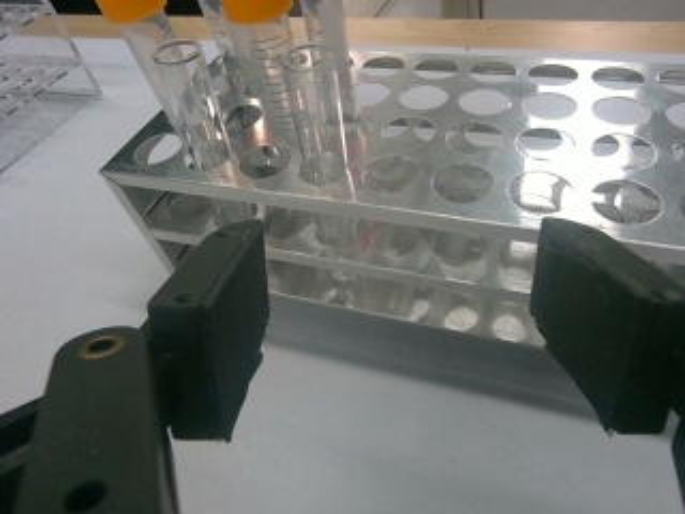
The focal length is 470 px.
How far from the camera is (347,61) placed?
202 mm

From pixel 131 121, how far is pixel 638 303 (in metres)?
0.36

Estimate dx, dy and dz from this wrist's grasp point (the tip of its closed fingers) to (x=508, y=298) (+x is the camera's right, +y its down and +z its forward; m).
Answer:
(0.041, 0.008, 0.041)

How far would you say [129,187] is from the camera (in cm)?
18.8

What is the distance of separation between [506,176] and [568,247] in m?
0.06

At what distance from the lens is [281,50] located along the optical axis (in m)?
0.15

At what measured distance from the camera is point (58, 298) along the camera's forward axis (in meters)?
0.24

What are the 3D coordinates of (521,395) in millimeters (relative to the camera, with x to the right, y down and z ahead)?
(68, 52, 173)

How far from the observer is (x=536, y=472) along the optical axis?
0.506 feet

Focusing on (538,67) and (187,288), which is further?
(538,67)

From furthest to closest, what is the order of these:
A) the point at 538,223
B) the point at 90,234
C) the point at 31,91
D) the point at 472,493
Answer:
the point at 31,91 > the point at 90,234 > the point at 472,493 > the point at 538,223

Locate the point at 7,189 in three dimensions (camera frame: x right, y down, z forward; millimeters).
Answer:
(-219, -44, 315)

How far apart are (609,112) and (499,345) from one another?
9.7 centimetres

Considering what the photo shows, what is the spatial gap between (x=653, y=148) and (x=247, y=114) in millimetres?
145

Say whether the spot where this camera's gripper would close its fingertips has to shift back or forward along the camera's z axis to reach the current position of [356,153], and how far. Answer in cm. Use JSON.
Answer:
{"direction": "forward", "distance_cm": 4.9}

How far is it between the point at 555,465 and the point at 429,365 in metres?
0.06

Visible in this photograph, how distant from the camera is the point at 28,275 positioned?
0.26 meters

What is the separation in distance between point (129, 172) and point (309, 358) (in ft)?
0.33

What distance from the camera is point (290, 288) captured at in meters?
0.20

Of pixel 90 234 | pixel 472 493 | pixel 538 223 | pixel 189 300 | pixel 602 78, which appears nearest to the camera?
pixel 189 300

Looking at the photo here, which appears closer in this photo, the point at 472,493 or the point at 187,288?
the point at 187,288

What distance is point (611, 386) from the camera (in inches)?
2.96

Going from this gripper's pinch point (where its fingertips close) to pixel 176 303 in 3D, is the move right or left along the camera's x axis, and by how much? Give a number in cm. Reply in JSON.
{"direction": "left", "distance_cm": 4.0}

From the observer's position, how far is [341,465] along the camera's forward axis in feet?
0.55

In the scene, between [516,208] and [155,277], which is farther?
[155,277]

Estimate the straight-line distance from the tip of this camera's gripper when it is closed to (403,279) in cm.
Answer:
5.3

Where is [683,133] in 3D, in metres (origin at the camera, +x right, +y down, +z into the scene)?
(0.110, -0.040, 0.144)
